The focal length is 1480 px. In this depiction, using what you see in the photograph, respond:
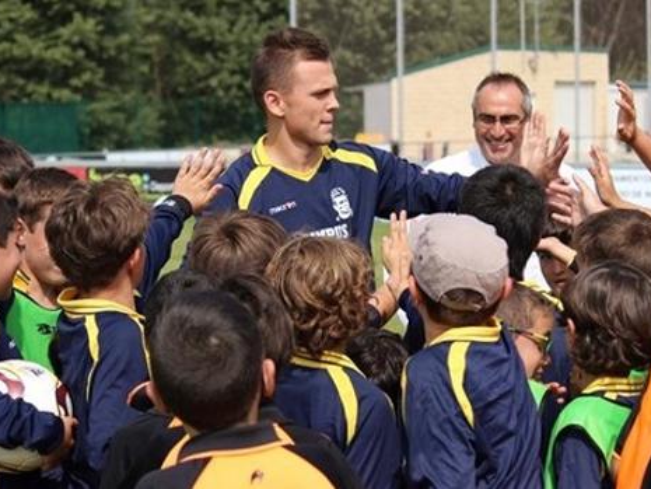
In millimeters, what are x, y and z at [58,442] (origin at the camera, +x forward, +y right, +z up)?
(4736, -849, -627)

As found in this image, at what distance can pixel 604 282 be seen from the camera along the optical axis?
15.1 ft

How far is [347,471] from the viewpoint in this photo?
3.78m

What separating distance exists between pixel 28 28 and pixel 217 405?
60.0 metres

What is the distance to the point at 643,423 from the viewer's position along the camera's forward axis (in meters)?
4.23

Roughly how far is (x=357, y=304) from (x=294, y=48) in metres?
2.14

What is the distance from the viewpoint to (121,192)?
5.01 m

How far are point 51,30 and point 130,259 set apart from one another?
191 feet

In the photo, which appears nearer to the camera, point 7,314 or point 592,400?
point 592,400

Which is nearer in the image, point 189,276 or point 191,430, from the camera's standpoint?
point 191,430

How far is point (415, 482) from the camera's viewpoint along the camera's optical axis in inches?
175

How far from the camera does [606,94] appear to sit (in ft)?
126

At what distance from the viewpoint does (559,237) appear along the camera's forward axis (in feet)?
20.9

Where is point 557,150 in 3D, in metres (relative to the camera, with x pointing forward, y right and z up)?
(6.45, 1.01, 0.41)

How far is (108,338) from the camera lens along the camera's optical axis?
15.7 feet

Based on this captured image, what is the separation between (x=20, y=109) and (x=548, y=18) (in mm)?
19472

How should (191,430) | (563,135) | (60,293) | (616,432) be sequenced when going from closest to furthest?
(191,430) < (616,432) < (60,293) < (563,135)

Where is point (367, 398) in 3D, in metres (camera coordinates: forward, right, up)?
(4.42, 0.13, -0.46)

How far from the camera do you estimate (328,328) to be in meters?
4.48

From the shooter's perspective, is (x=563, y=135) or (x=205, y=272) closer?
(x=205, y=272)

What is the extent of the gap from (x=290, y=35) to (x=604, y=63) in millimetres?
33151

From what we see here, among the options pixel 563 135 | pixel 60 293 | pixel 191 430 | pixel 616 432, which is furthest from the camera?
pixel 563 135

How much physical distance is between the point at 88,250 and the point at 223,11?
207ft
